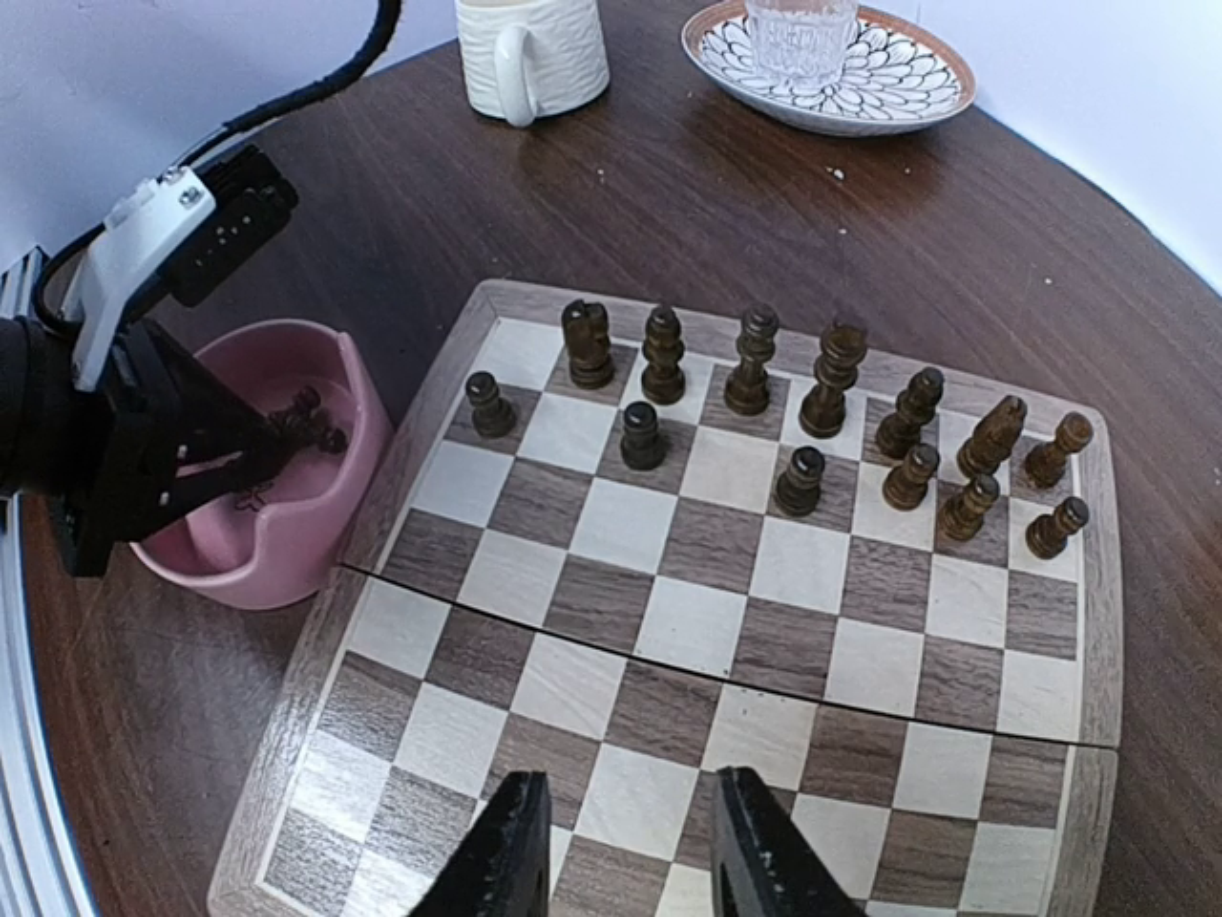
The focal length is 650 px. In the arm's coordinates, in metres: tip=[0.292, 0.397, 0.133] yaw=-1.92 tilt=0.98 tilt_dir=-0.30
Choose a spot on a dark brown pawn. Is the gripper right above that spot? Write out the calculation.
Dark brown pawn: pixel (1045, 463)
Where the gripper would land: (651, 810)
Error right in the image: about 0.153 m
Error up in the image: about 0.104 m
Image right, in the arm's axes = (cos(yaw), sin(yaw)) = (cos(-1.92), sin(-1.92)) = (-0.342, -0.940)
Image up, in the arm's axes = (-sin(yaw), cos(yaw)) = (0.940, -0.342)
Move = error right * image right + error up * image up = 0.153 * (-0.342, -0.940) + 0.104 * (0.940, -0.342) = (0.045, -0.179) m
New position = tip + move = (0.292, 0.397) + (0.045, -0.179) = (0.337, 0.218) m
Length of the move = sqrt(0.045^2 + (-0.179)^2) = 0.185 m
Lined up (within 0.02 m)? 0.185 >= 0.02, so no
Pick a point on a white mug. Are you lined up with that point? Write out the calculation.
White mug: pixel (531, 52)
Where the gripper would land: (651, 810)
Error right in the image: about -0.057 m
Error up in the image: about 0.391 m
Image right, in the arm's axes = (cos(yaw), sin(yaw)) = (cos(-1.92), sin(-1.92)) = (-0.342, -0.940)
Image up, in the arm's axes = (-sin(yaw), cos(yaw)) = (0.940, -0.342)
Move = error right * image right + error up * image up = -0.057 * (-0.342, -0.940) + 0.391 * (0.940, -0.342) = (0.387, -0.080) m
New position = tip + move = (0.292, 0.397) + (0.387, -0.080) = (0.679, 0.317) m
Length of the move = sqrt(0.387^2 + (-0.080)^2) = 0.395 m
Lined up (within 0.02 m)? 0.395 >= 0.02, so no
